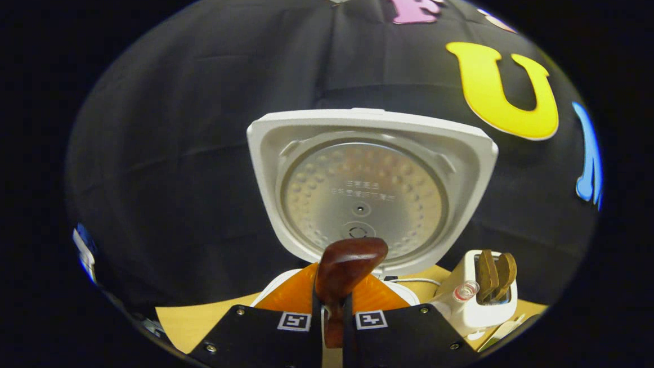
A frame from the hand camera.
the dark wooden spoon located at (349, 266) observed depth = 7.6 centimeters.
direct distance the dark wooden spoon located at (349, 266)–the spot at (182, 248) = 94.0 centimeters.
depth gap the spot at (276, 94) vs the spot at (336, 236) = 43.7 centimeters.
